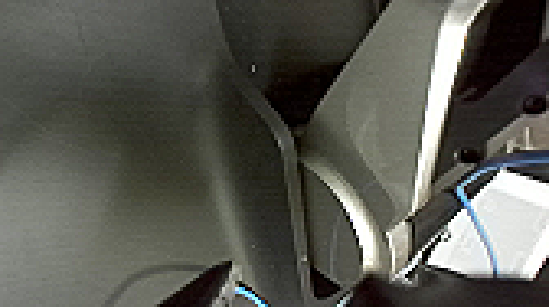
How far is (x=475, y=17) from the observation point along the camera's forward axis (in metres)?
0.112

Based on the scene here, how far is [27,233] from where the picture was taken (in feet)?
0.467

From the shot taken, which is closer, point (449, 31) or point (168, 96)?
point (449, 31)

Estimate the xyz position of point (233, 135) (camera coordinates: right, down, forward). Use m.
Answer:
(-0.023, -0.016, 0.182)

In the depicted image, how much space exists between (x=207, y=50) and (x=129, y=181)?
8.9cm

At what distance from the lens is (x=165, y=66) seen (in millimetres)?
164

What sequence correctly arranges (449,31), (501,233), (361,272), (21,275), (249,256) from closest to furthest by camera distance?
(449,31), (21,275), (361,272), (249,256), (501,233)

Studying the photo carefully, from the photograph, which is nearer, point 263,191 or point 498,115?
point 498,115

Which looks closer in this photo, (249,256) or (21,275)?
(21,275)

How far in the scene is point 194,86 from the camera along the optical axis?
17.5cm

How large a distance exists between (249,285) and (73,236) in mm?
131

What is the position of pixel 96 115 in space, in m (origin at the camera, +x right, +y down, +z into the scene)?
(-0.089, -0.024, 0.150)

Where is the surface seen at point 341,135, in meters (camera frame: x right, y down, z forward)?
(0.039, -0.014, 0.160)

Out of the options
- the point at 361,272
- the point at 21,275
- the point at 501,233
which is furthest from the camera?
the point at 501,233

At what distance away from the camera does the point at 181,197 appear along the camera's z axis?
0.186 meters

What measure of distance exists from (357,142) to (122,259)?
0.496ft

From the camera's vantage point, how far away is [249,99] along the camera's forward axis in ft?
0.562

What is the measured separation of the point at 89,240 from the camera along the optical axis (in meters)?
0.160

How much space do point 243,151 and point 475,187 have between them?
0.180 meters

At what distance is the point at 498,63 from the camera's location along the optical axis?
0.124 m

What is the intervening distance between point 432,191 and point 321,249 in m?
0.090

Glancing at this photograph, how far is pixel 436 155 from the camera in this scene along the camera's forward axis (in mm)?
133

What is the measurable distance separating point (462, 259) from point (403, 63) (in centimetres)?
84.6
